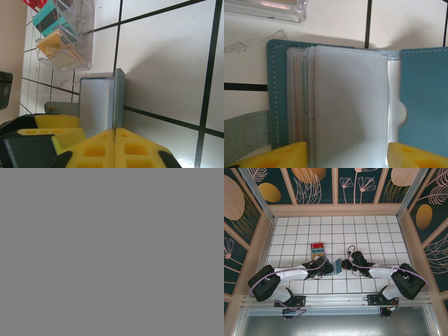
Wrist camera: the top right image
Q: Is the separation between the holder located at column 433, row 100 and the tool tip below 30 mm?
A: No.
